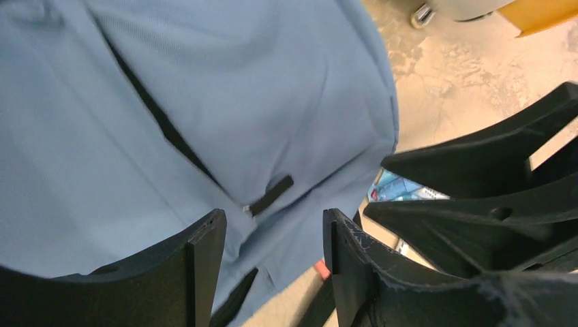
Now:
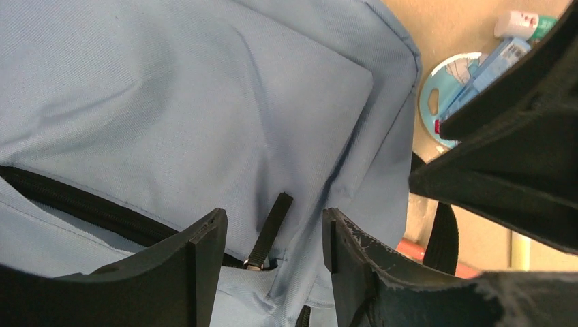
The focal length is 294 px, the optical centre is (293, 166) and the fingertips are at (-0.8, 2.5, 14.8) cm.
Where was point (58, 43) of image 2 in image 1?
out of view
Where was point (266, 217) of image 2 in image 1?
[272, 186]
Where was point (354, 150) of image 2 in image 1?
[338, 175]
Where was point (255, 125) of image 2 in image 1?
[295, 119]
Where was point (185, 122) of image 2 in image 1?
[251, 86]
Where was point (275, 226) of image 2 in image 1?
[273, 197]
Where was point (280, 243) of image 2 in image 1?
[267, 210]
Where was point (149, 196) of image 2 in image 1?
[189, 119]
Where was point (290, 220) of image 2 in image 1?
[282, 197]
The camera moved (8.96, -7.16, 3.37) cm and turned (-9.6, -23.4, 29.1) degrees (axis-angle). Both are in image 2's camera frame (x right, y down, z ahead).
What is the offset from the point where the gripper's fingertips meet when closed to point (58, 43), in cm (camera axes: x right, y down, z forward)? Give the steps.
Match in image 1: out of view, so can't triangulate
Depth ~ 17.5 cm
Right of the camera ~ -14.2 cm
Down from the camera ~ -7.4 cm
Offset = (right, down, depth) - fingertips = (-14.2, -7.4, 17.5) - (-0.8, 2.5, 14.8) = (-13.4, -9.9, 2.7) cm
Is that point where the fingertips would close? no
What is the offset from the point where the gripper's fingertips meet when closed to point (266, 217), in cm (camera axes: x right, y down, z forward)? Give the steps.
Match in image 1: (272, 186)
Lens distortion: small
Corrected for the turn = (272, 186) rotated by (9.6, 23.4, -29.1) degrees = (391, 114)
Disparity in x = 391 - 266 = 125 px
Pixels from centre = 391 - 293 = 98 px
Depth = (focal length * move right - pixels from centre * move ahead) / disparity = (294 * 8.96 - 98 * 3.37) / 125 = (2634.24 - 330.26) / 125 = 2303.98 / 125 = 18.4 cm
Right of the camera = (x - centre x) * depth / focal length = (266 - 293) * 18.4 / 294 = -1.7 cm
Down from the camera = (y - centre y) * depth / focal length = (217 - 166) * 18.4 / 294 = 3.2 cm
Offset = (right, down, depth) - fingertips = (-1.7, 3.2, 18.4) - (-0.8, 2.5, 14.8) = (-0.9, 0.7, 3.6) cm
Is that point where the fingertips would close? no
